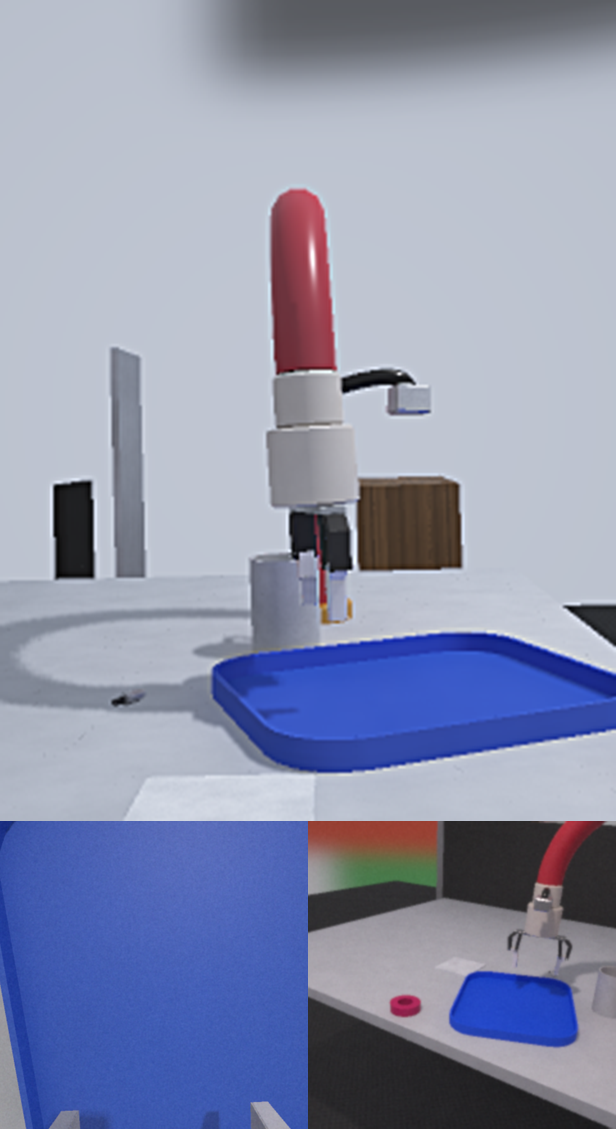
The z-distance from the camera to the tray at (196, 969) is 22cm.
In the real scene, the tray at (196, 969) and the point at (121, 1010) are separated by 6cm, point to point.
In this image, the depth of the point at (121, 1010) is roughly 22cm.
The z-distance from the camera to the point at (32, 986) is 22cm.
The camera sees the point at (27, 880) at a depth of 22cm.
